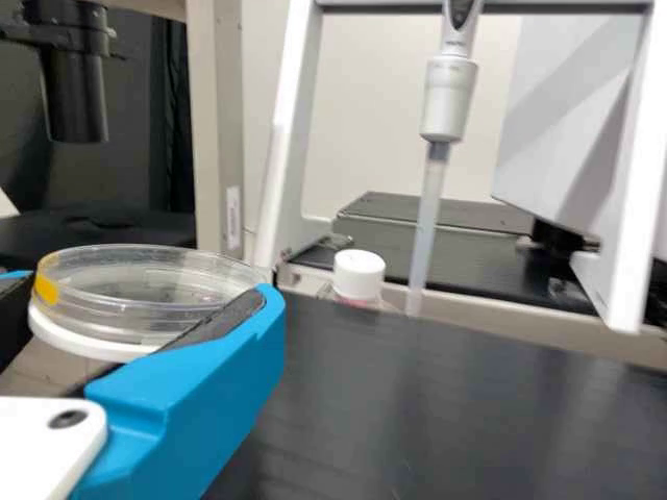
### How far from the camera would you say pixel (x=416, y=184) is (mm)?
The camera is 1022 mm from pixel (x=416, y=184).

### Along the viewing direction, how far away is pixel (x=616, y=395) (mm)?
The depth is 261 mm.

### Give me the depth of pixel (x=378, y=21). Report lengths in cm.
The depth is 97.1 cm.

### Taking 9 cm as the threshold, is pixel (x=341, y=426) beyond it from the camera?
Yes.

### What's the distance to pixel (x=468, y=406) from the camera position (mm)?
240 mm from the camera.

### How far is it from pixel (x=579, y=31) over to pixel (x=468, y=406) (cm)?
My estimate is 41.1 cm.

